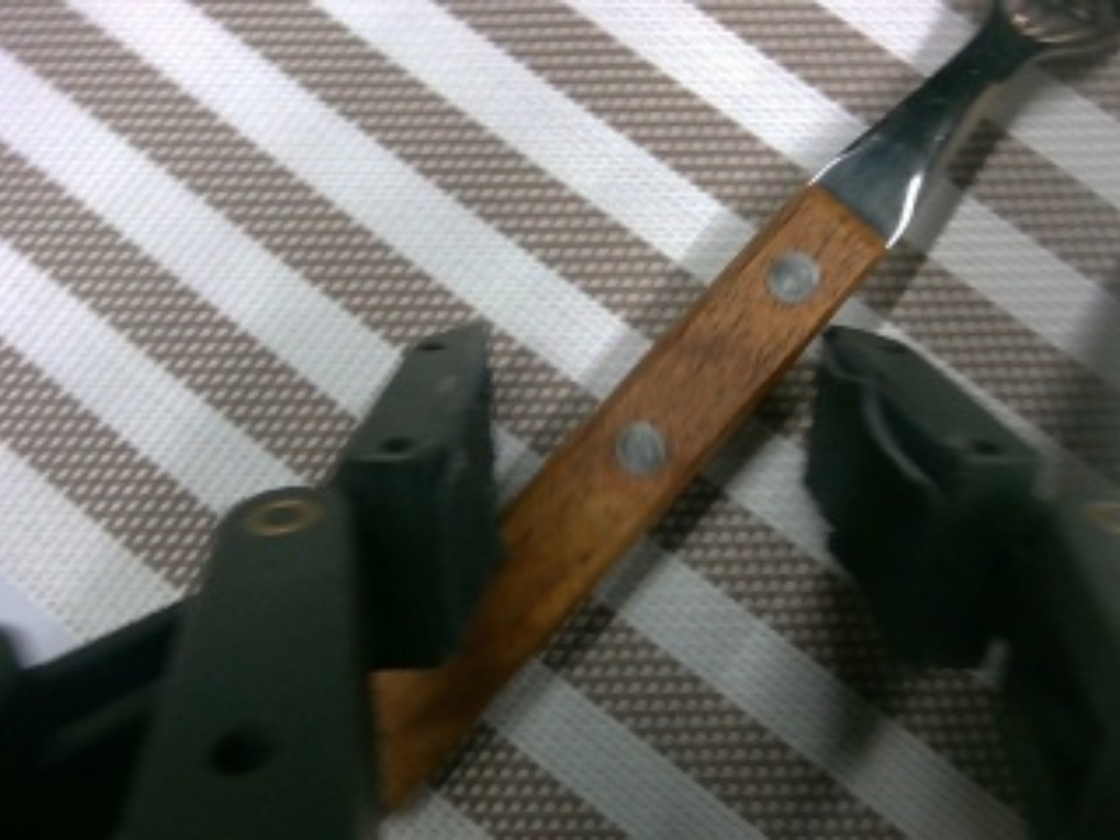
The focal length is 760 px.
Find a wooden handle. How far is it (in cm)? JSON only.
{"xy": [589, 505], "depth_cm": 9.1}
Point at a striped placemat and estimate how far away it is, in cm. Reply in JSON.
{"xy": [197, 197], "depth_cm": 11.5}
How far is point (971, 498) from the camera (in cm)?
6.9
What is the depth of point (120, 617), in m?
0.106
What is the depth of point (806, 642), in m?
0.103
